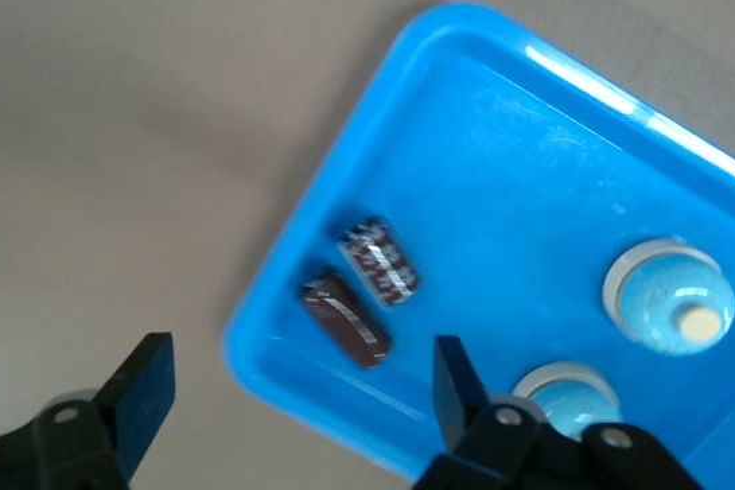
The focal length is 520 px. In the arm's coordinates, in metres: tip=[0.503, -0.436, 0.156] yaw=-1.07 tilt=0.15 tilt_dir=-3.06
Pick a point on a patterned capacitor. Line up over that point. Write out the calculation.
Patterned capacitor: pixel (382, 257)
Spot straight below the gripper: (333, 223)
Offset right in the picture ≈ 0.028 m
Offset up in the picture ≈ -0.017 m
Picture right, in the arm's axes = (cos(yaw), sin(yaw)) = (cos(-1.07), sin(-1.07)) = (0.480, -0.877)
Picture up, in the arm's axes = (-sin(yaw), cos(yaw)) = (0.877, 0.480)
Move = offset right × picture right + offset up × picture up = 0.028 × (0.480, -0.877) + (-0.017) × (0.877, 0.480) = (-0.001, -0.033) m
New position = tip + move = (0.503, -0.436) + (-0.001, -0.033) = (0.502, -0.469) m
Distance to move = √((-0.001)² + (-0.033)²) = 0.033 m
Lined up already (within 0.02 m)? 0.033 ≥ 0.02, so no
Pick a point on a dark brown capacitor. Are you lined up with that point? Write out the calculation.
Dark brown capacitor: pixel (347, 317)
Spot straight below the gripper: (333, 223)
Offset right in the picture ≈ 0.008 m
Offset up in the picture ≈ -0.056 m
Picture right, in the arm's axes = (cos(yaw), sin(yaw)) = (cos(-1.07), sin(-1.07)) = (0.480, -0.877)
Picture up, in the arm's axes = (-sin(yaw), cos(yaw)) = (0.877, 0.480)
Move = offset right × picture right + offset up × picture up = 0.008 × (0.480, -0.877) + (-0.056) × (0.877, 0.480) = (-0.045, -0.034) m
New position = tip + move = (0.503, -0.436) + (-0.045, -0.034) = (0.458, -0.470) m
Distance to move = √((-0.045)² + (-0.034)²) = 0.056 m
Lined up (within 0.02 m)? 0.056 ≥ 0.02, so no
